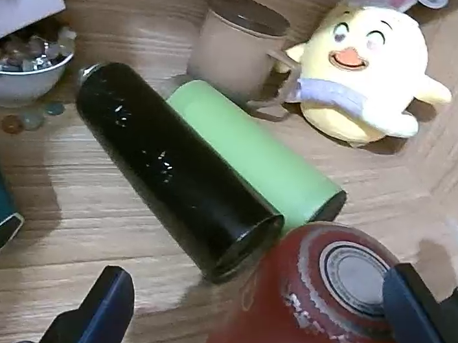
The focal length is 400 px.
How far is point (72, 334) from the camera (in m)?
0.08
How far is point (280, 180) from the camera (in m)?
0.29
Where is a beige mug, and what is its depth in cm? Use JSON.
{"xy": [240, 41], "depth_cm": 38.2}
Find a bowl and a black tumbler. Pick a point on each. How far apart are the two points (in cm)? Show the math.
Bowl: pixel (20, 67), depth ≈ 27.4 cm
Black tumbler: pixel (181, 164), depth ≈ 25.8 cm
Offset across the image ≈ 16.3 cm
Depth offset = 27.4 - 25.8 = 1.6 cm
Straight-line distance = √(offset across the image² + depth offset²) = √(16.3² + 1.6²) = 16.4 cm
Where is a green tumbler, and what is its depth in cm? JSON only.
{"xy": [252, 151], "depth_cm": 30.4}
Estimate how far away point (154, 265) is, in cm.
25.6
